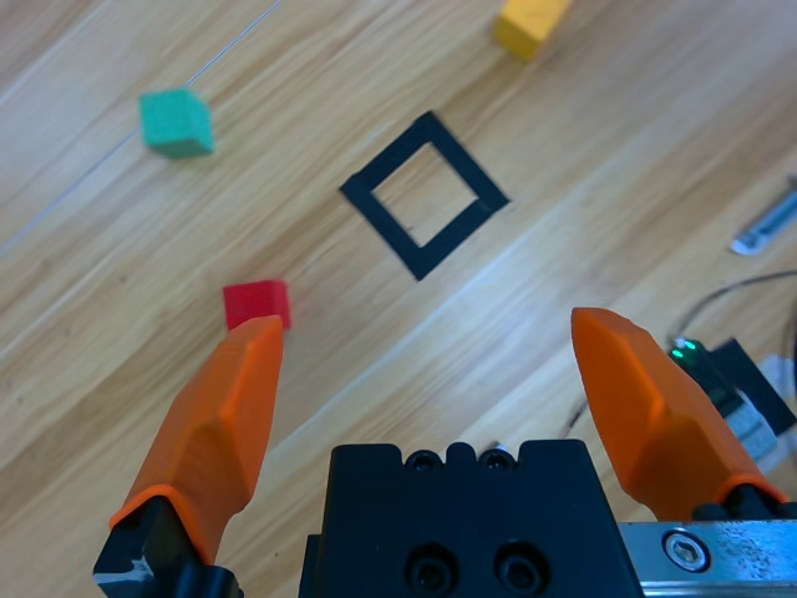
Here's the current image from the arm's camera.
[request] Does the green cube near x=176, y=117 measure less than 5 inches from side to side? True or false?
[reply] true
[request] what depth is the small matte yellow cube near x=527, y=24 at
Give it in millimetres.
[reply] 359 millimetres
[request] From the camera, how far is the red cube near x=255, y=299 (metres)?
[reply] 0.374 metres
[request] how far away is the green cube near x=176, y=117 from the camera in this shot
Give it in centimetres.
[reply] 36.4 centimetres
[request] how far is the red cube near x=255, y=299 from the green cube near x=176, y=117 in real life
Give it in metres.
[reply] 0.148 metres
